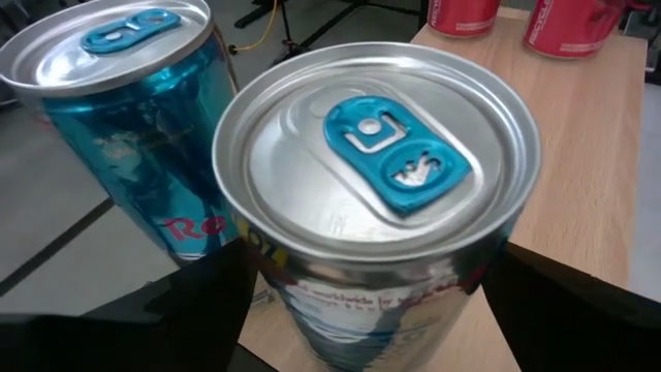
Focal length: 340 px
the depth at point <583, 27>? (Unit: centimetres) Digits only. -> 27
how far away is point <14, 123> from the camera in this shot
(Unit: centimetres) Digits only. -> 199
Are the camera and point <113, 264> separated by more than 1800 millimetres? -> no
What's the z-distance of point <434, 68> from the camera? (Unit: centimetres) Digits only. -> 9
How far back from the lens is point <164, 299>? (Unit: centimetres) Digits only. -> 6
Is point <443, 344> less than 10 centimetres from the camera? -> no
